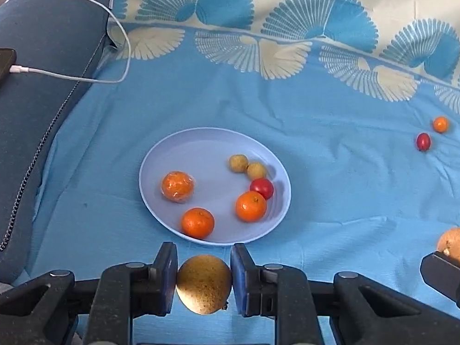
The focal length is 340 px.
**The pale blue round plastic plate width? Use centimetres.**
around 19.6 centimeters

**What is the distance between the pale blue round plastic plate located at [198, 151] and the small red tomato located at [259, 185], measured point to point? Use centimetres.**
around 10.4 centimeters

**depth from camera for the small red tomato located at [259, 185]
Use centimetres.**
around 43.8 centimeters

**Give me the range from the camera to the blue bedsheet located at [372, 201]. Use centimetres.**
around 46.4 centimeters

